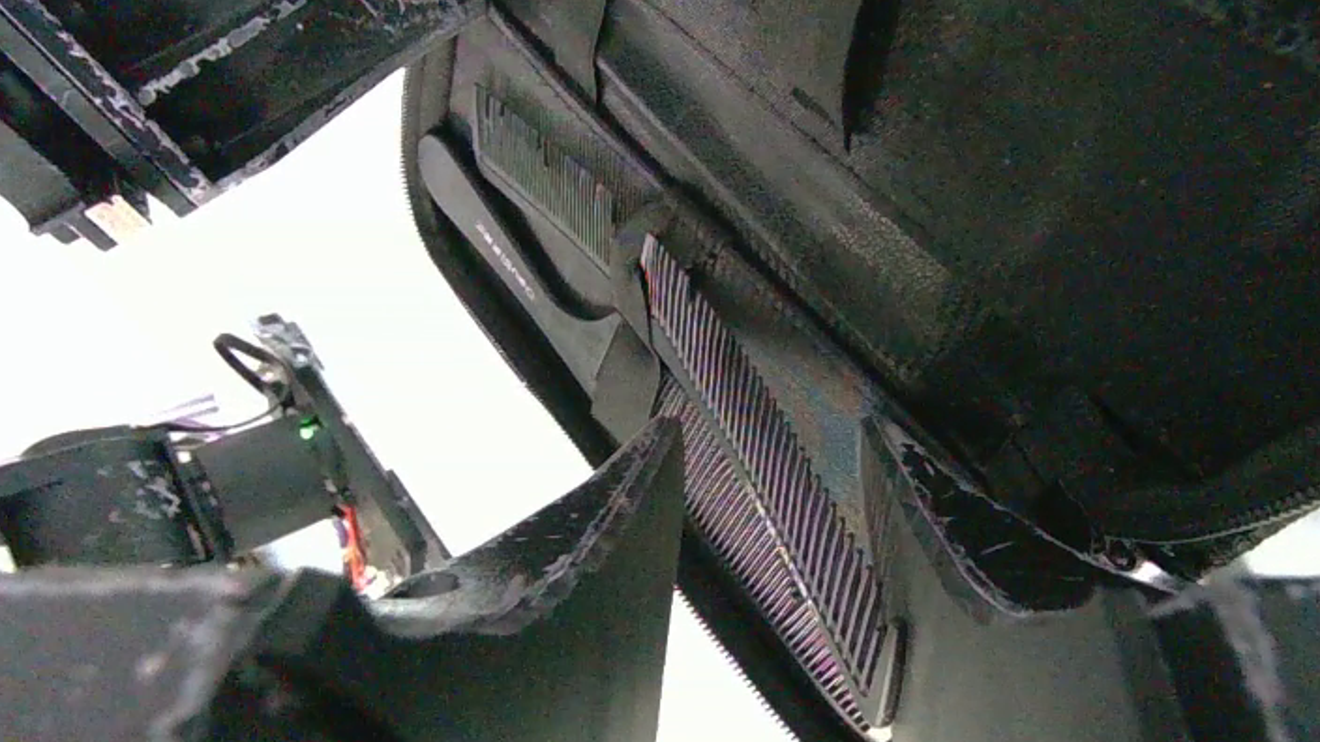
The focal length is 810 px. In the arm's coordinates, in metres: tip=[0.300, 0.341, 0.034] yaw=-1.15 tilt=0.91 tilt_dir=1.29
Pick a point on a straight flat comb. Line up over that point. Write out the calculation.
Straight flat comb: at (771, 476)
Where the gripper would land: (793, 422)
Error right in the image ≈ 0.002 m
Error up in the image ≈ -0.008 m
Image right, in the arm's axes = (cos(yaw), sin(yaw)) = (cos(-1.15), sin(-1.15)) = (0.408, -0.913)
Image up, in the arm's axes = (-sin(yaw), cos(yaw)) = (0.913, 0.408)
Move = error right × image right + error up × image up = 0.002 × (0.408, -0.913) + (-0.008) × (0.913, 0.408) = (-0.006, -0.005) m
New position = tip + move = (0.300, 0.341) + (-0.006, -0.005) = (0.294, 0.336) m
Distance to move = √((-0.006)² + (-0.005)²) = 0.008 m
Lined up to begin with (within 0.02 m)? 0.008 < 0.02, so yes
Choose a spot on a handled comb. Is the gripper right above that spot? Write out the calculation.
Handled comb: at (465, 197)
Where the gripper would land: (793, 422)
Error right in the image ≈ -0.116 m
Error up in the image ≈ 0.029 m
Image right, in the arm's axes = (cos(yaw), sin(yaw)) = (cos(-1.15), sin(-1.15)) = (0.408, -0.913)
Image up, in the arm's axes = (-sin(yaw), cos(yaw)) = (0.913, 0.408)
Move = error right × image right + error up × image up = -0.116 × (0.408, -0.913) + 0.029 × (0.913, 0.408) = (-0.021, 0.118) m
New position = tip + move = (0.300, 0.341) + (-0.021, 0.118) = (0.279, 0.459) m
Distance to move = √((-0.021)² + 0.118²) = 0.120 m
Lined up (within 0.02 m)? 0.120 ≥ 0.02, so no
